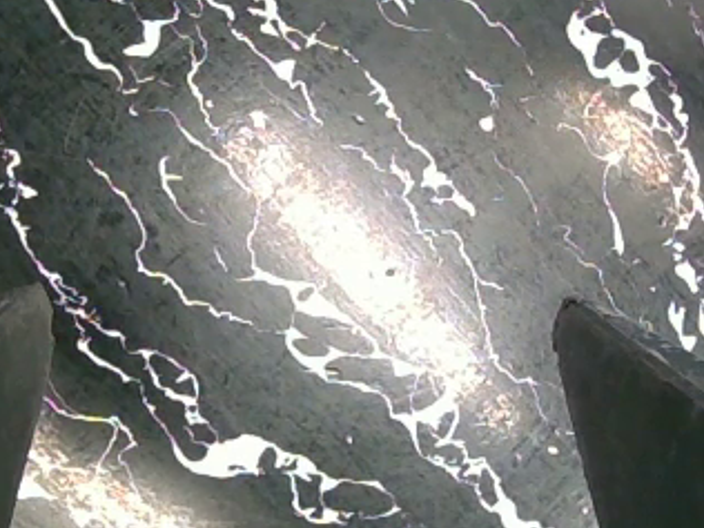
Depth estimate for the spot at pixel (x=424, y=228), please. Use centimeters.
Looks like 33.4 cm.
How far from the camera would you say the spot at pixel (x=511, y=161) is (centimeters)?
Around 34.3 cm.
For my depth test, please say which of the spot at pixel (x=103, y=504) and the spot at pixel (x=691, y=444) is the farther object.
The spot at pixel (x=103, y=504) lies farther out.
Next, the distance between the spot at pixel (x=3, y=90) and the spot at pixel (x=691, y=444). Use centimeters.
Somewhere around 25.4 cm.
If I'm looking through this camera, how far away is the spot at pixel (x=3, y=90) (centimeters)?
28.5 cm or so.
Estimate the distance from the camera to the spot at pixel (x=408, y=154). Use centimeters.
I'd estimate 33.0 cm.
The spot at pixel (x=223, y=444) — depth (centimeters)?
31.6 cm.
